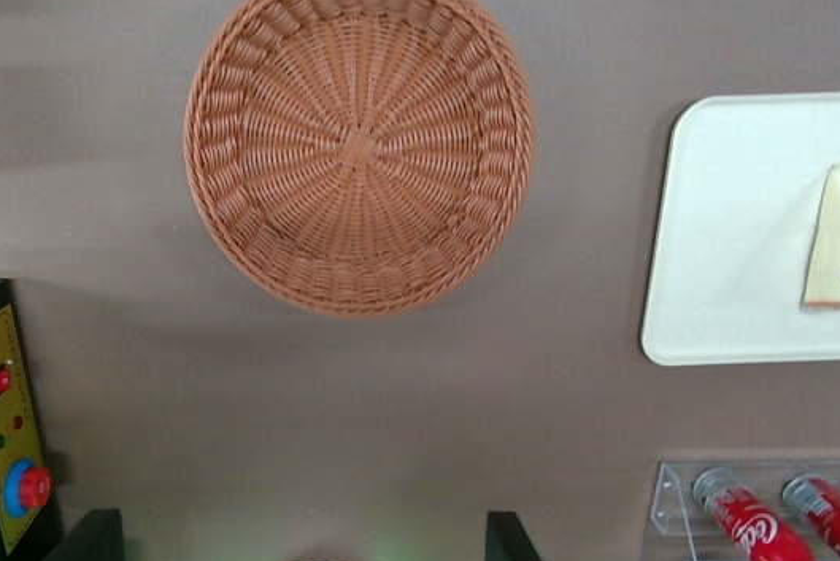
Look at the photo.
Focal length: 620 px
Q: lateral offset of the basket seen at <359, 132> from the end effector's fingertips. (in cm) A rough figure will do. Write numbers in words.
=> right by two centimetres
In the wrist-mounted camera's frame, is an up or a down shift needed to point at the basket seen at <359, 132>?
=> up
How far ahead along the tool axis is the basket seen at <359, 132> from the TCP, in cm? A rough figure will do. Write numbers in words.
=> forty-two centimetres
